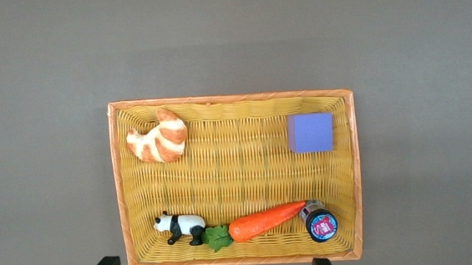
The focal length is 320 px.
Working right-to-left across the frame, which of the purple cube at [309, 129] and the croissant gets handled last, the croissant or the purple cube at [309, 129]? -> the croissant
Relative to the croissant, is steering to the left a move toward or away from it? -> toward
